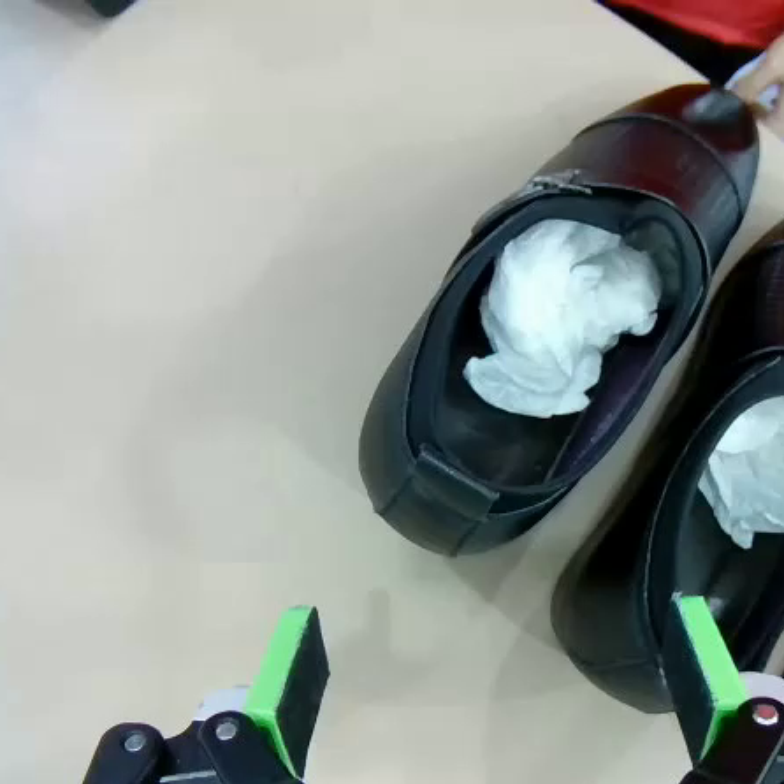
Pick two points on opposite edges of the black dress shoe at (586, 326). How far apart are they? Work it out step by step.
True size ≈ 7.5 cm
Opposite edges: (462, 250), (660, 372)
Apparent size = √((660 - 462)² + (372 - 250)²) = 233 px
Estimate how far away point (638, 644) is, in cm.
18.4
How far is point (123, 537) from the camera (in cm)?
23.5
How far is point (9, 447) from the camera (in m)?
0.230
